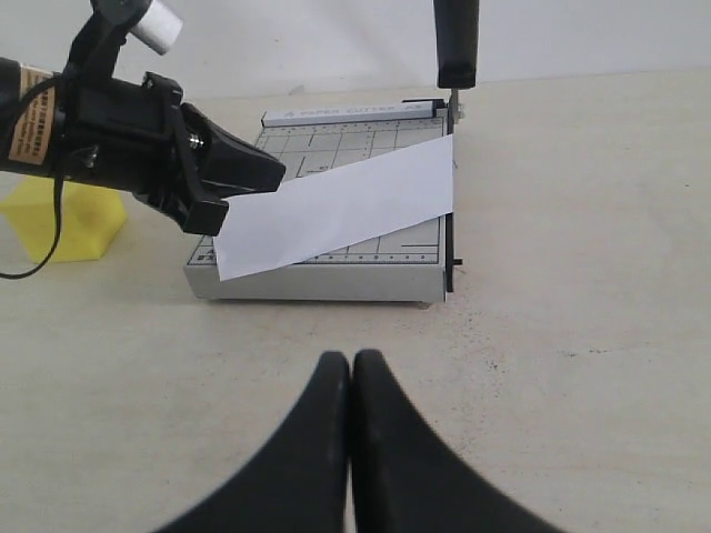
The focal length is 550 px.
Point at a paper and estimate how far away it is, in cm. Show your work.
Pixel: (319, 213)
Edges: (214, 244), (452, 176)
Apparent span = √((452 - 214)² + (244 - 176)²) = 248 px
True span ≈ 18.2 cm
Depth = focal length · true span / apparent span = 550 · 18.2 / 248 = 40.4 cm
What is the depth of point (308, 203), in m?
0.412
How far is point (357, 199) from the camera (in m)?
0.409
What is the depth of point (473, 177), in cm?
48.0
